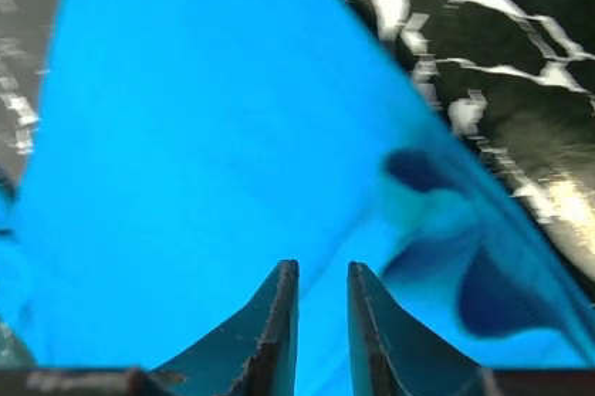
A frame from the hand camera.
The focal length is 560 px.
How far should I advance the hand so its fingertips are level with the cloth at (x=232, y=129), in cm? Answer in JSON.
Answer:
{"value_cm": 12.7}
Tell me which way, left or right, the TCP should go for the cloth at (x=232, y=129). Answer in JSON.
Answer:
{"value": "left"}
